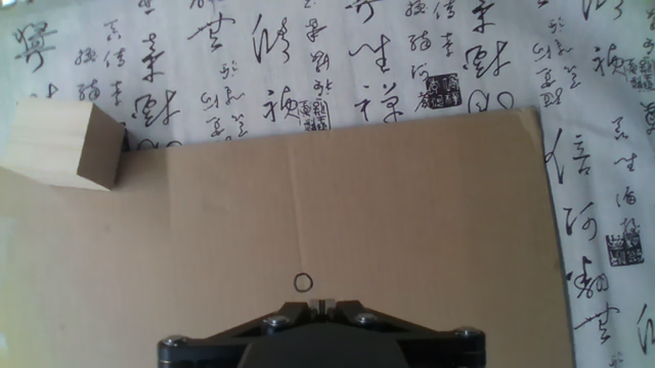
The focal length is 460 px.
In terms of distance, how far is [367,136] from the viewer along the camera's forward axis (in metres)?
0.42

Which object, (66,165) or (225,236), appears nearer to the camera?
(66,165)

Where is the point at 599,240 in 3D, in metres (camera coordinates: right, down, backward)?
(0.242, 0.055, -0.419)

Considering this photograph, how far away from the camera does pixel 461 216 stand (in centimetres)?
41.5

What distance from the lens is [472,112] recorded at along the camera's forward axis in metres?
0.42

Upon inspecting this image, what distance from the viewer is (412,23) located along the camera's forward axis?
0.43m

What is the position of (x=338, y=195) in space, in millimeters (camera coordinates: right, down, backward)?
(7, 14, -415)

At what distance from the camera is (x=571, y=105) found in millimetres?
427

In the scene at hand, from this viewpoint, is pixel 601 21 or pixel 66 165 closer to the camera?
pixel 66 165

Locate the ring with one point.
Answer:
(301, 282)

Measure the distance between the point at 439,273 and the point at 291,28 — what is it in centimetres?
26.1

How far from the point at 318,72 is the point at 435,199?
0.520 feet

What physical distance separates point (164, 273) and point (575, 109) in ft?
1.31

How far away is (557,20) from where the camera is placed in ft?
1.41

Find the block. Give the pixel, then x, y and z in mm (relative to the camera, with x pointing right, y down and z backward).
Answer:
(64, 147), at (-204, -25, -356)

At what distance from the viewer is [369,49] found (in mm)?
429

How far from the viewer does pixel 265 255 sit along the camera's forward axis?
0.41 meters

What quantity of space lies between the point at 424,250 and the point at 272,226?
0.14m
